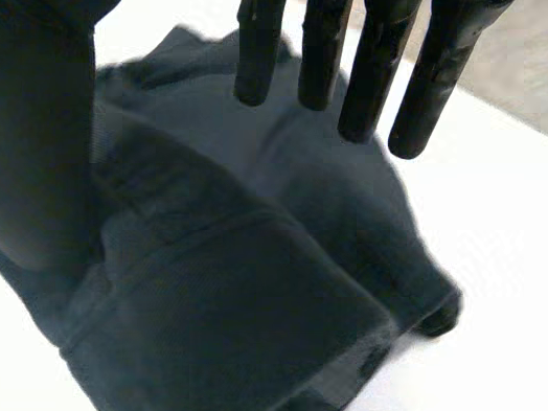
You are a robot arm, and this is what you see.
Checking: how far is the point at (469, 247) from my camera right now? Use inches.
15.0 in
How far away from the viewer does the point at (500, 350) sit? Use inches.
13.0 in
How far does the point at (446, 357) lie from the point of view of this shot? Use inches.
12.5 in
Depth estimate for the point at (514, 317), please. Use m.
0.349 m
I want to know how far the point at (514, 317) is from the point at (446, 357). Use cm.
7.8 cm
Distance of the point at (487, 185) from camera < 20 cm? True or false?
false
